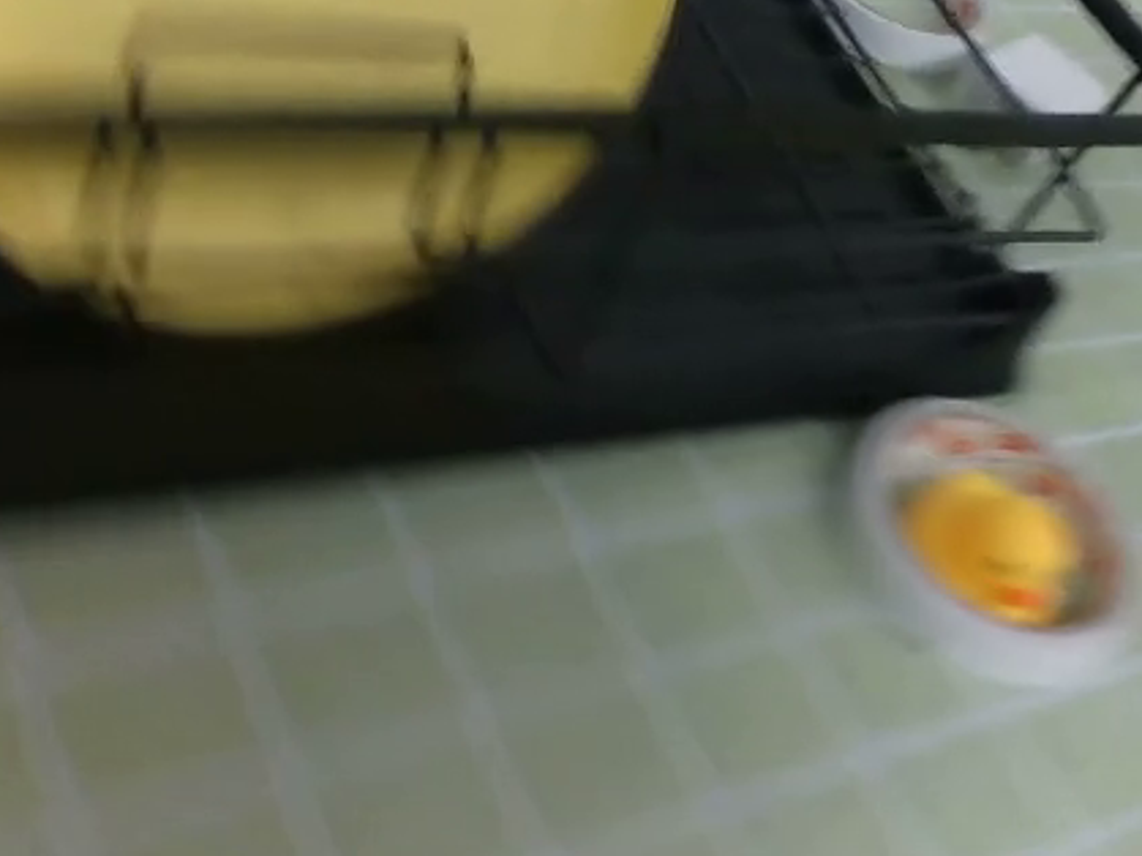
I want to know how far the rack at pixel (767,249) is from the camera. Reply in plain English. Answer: It's roughly 0.563 meters from the lens.
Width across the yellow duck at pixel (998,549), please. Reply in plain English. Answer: Somewhere near 0.054 meters.
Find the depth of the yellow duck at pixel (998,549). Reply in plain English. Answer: It's roughly 0.494 meters from the lens.
